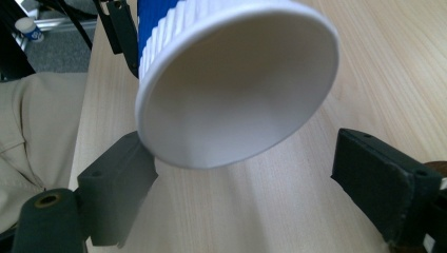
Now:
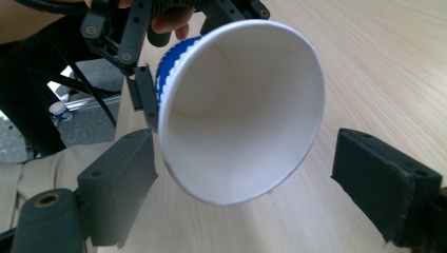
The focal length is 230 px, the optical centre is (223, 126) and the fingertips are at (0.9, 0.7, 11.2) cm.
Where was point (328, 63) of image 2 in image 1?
[342, 14]
